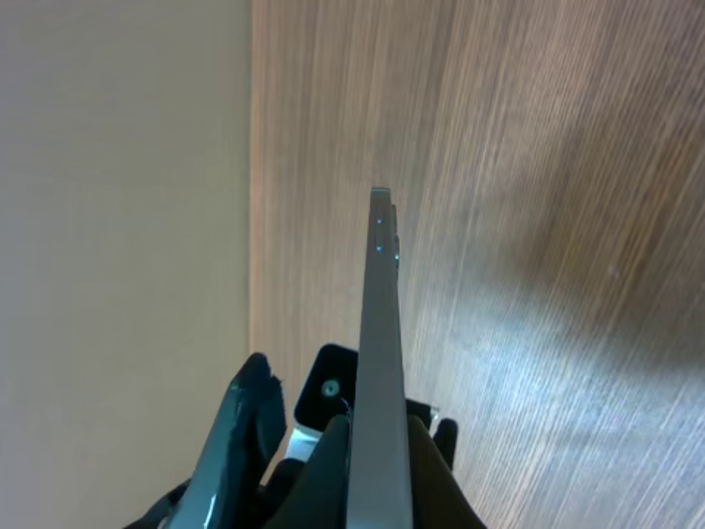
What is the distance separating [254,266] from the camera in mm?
580

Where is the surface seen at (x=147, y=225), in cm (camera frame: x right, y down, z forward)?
(-20.1, -3.8, 47.9)

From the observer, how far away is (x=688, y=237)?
0.23m

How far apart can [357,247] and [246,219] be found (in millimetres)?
185

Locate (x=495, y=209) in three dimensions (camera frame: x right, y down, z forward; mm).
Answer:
(95, -37, 311)

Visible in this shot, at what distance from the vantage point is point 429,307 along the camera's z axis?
380 millimetres

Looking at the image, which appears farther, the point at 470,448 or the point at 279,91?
the point at 279,91

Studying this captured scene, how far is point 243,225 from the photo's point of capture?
21.94 inches

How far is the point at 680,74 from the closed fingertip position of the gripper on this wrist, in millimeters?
230

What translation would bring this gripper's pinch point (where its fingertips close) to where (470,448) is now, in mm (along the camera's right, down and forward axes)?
(92, 117, 291)

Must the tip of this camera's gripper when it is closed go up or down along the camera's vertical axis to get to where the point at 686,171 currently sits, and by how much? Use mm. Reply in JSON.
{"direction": "up", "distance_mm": 81}

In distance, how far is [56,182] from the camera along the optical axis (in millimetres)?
409

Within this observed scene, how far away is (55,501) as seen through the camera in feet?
1.79

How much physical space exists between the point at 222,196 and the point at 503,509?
404 millimetres

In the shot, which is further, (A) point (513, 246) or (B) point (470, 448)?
(B) point (470, 448)

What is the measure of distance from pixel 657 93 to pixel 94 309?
1.621 feet

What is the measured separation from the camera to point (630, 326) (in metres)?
0.26

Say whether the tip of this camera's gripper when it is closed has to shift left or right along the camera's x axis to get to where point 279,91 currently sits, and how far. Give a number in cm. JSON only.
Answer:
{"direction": "left", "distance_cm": 7.3}

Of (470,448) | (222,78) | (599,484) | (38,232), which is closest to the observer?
(599,484)

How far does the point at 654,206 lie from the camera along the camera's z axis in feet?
0.78

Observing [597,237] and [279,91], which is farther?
[279,91]

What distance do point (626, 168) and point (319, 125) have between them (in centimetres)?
26.0

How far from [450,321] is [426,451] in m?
0.30

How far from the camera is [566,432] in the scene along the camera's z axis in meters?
0.31

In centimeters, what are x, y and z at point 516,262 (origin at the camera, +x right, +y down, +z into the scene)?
(10.8, -0.1, 31.0)

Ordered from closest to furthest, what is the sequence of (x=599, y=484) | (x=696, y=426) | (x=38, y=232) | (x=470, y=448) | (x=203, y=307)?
1. (x=696, y=426)
2. (x=599, y=484)
3. (x=470, y=448)
4. (x=38, y=232)
5. (x=203, y=307)

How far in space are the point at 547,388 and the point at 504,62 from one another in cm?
21.3
